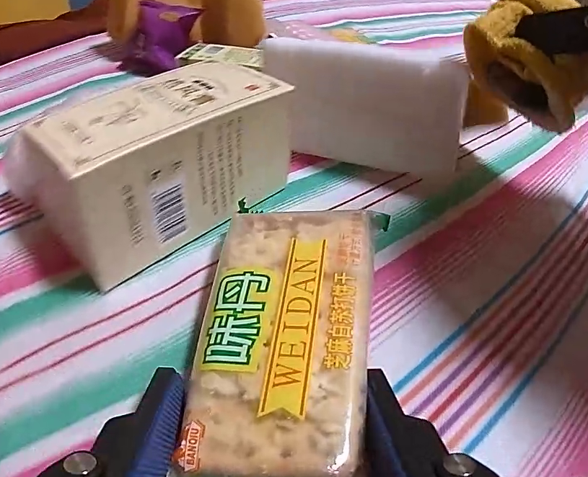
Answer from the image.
1. Find which of the cracker packet located at <278, 341> and the cream box located at <148, 176> lies farther from the camera.
[A] the cream box [B] the cracker packet
A
2. How far off is the cracker packet located at <278, 341> from the cream box located at <148, 176>?
[A] 22 millimeters [B] 39 millimeters [C] 117 millimeters [D] 67 millimeters
D
3. Given the spot at pixel <245, 366> and the spot at pixel <500, 350>, return the one closer to the camera.
[A] the spot at pixel <245, 366> [B] the spot at pixel <500, 350>
A
4. Is it the case that the spot at pixel <325, 70> is closer to the camera than the striped cloth located at <531, 334>?
[A] No [B] Yes
A
5. How far does the spot at pixel <444, 96> lie from the point of view of this shot?
[A] 174 millimeters [B] 89 millimeters [C] 45 millimeters
A
6. Camera distance of the spot at pixel <239, 176>?
[A] 86 millimeters [B] 168 millimeters [C] 44 millimeters [D] 327 millimeters
B
7. What's the depth to the spot at pixel <209, 221>?
[A] 168 millimeters [B] 116 millimeters
A
